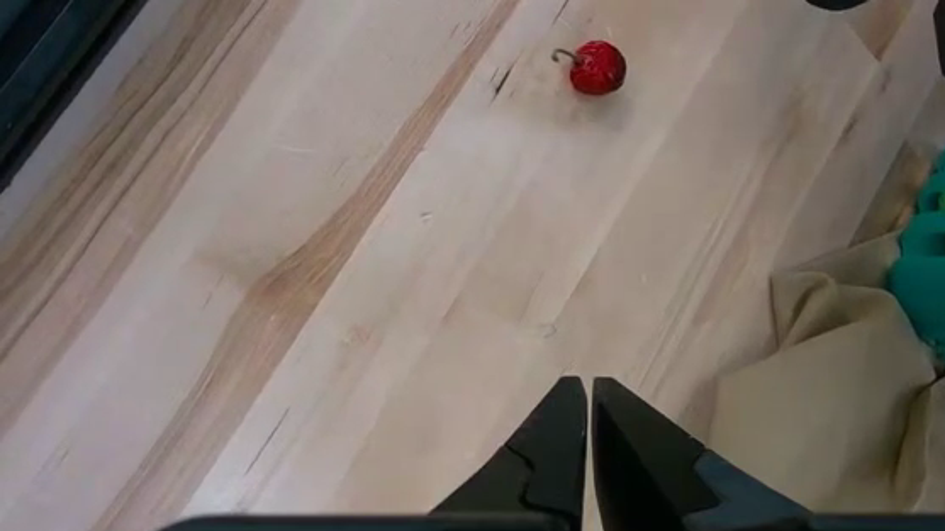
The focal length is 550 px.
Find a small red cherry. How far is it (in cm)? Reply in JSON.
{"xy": [594, 70], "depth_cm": 22.5}
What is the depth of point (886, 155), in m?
0.317
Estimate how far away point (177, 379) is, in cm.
18.9
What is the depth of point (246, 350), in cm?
19.7
